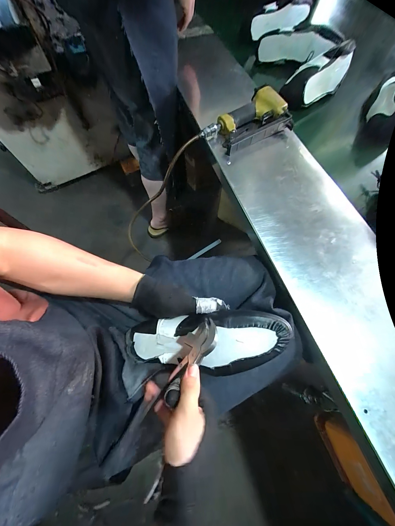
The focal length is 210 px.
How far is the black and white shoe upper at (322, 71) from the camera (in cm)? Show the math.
Edge pixels: (279, 93), (355, 48)
Physical span across the view ≈ 26.1 cm
Span in pixels = √((355 - 279)² + (93 - 48)²) = 88 px
Depth = focal length × physical span / span in pixels = 210 × 26.1 / 88 = 62.3 cm
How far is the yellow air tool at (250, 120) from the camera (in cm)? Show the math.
Edge pixels: (222, 137), (286, 102)
Physical span across the view ≈ 18.5 cm
Span in pixels = √((286 - 222)² + (137 - 102)²) = 73 px
Depth = focal length × physical span / span in pixels = 210 × 18.5 / 73 = 53.2 cm
